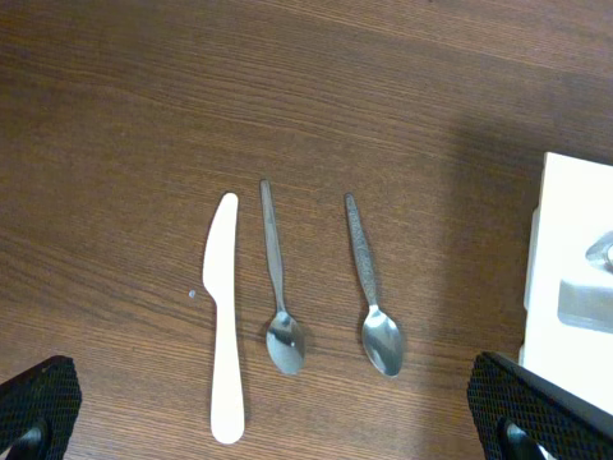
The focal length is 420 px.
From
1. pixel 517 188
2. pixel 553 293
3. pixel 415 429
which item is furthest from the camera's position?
pixel 517 188

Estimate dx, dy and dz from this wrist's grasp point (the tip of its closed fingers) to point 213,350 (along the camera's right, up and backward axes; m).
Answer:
(-0.058, -0.051, -0.194)

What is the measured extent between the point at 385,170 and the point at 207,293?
165mm

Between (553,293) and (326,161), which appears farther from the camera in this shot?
(326,161)

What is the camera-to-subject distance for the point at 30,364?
0.273 metres

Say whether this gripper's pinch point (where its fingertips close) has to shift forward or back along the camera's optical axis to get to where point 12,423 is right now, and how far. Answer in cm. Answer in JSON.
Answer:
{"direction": "back", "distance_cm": 2.6}

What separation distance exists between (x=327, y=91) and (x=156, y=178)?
15.3 cm

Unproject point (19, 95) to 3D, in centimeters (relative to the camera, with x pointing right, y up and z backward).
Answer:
(-22.6, 10.6, -30.9)

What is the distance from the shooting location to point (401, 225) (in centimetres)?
32.2

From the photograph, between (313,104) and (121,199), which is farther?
(313,104)

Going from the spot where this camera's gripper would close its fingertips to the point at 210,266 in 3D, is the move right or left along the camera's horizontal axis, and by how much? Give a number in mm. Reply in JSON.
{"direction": "left", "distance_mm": 63}

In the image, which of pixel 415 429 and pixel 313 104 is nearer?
pixel 415 429

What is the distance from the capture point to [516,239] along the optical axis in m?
0.330

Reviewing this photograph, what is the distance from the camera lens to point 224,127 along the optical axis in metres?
0.322

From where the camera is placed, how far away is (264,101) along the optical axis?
0.330 meters

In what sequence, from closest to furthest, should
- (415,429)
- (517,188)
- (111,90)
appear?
(415,429) < (111,90) < (517,188)

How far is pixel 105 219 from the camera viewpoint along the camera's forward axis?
29.8 cm

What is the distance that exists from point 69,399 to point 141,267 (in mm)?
217

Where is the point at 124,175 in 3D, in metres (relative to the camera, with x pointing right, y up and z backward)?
(-0.139, 0.041, -0.306)

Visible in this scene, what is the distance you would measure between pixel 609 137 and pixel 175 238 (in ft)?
1.181

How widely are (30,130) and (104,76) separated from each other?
0.234 ft

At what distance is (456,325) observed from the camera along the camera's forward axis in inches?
12.29

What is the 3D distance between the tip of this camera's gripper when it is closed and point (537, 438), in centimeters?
5.2

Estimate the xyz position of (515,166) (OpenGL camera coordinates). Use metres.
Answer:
(0.166, 0.051, -0.342)

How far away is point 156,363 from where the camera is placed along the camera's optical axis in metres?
0.283

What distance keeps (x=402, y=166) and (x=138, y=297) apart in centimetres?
22.3

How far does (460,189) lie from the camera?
1.093 ft
